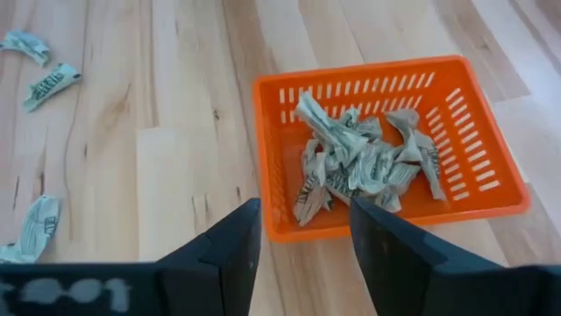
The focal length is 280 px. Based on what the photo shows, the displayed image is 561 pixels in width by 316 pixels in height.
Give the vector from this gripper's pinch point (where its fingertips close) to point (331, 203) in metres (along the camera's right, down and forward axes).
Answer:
(0.026, 0.012, 0.100)

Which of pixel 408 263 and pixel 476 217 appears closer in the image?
pixel 408 263

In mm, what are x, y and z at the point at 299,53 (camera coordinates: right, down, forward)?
(17, -106, 278)

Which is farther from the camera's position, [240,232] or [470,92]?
[470,92]

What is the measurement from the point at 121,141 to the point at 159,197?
2.59 inches

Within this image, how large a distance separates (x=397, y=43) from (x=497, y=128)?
0.460 feet

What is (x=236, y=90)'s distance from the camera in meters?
0.26

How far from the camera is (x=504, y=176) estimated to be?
172 millimetres

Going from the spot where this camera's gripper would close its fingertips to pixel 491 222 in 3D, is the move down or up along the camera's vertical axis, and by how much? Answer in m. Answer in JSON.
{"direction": "down", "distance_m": 0.028}

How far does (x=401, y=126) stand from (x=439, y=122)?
2.8cm

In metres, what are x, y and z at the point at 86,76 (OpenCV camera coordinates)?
(-0.193, -0.083, 0.276)

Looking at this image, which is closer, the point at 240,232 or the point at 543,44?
the point at 240,232

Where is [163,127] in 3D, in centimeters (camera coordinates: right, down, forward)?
(-10.6, -3.0, 25.2)

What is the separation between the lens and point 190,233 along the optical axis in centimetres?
21.7

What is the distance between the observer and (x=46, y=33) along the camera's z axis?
0.30 m

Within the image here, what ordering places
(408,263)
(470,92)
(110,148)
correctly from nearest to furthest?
(408,263) < (470,92) < (110,148)

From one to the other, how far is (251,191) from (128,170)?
10.6 cm

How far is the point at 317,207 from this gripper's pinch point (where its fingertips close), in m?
0.10

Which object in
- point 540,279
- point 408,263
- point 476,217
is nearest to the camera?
point 540,279

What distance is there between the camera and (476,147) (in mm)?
191

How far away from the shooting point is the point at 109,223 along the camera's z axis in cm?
22.2

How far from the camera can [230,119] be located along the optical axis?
253 mm

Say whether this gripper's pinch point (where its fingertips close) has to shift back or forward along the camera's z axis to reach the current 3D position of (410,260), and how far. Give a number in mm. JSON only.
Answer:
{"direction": "back", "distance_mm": 44}

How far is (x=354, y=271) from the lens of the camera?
0.668 feet

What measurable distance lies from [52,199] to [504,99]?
1.284 feet

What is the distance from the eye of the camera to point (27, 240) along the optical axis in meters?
0.21

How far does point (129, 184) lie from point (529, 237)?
0.31 meters
